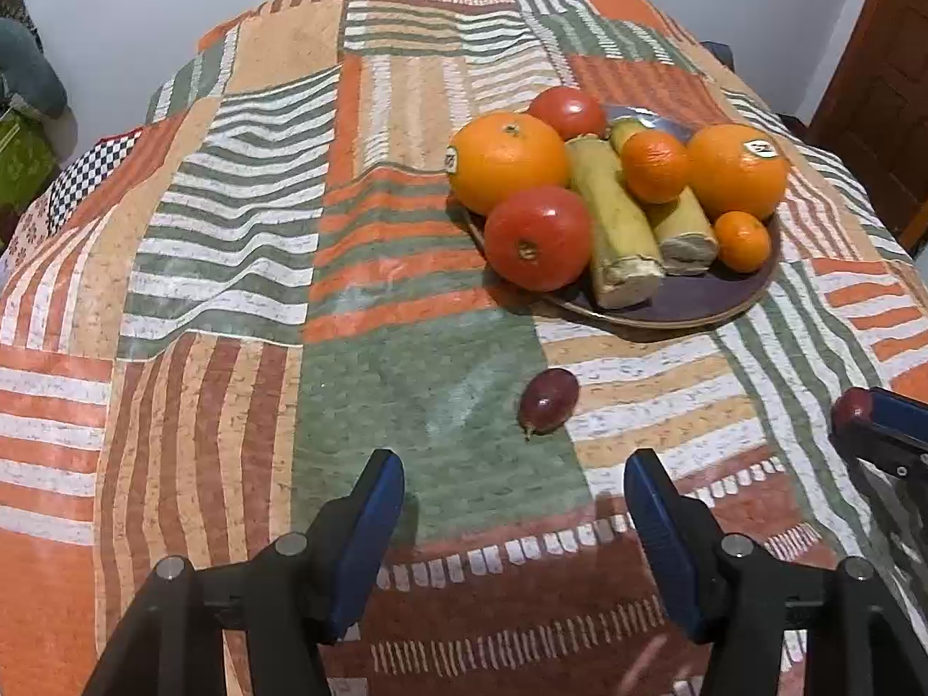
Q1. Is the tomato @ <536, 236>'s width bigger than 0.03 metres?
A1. Yes.

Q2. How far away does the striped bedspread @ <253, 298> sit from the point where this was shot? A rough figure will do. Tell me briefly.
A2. Its depth is about 0.19 metres.

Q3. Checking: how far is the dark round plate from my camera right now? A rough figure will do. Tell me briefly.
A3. The camera is 0.21 metres from the dark round plate.

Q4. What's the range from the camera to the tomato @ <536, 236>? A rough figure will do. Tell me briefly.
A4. 0.17 metres from the camera.

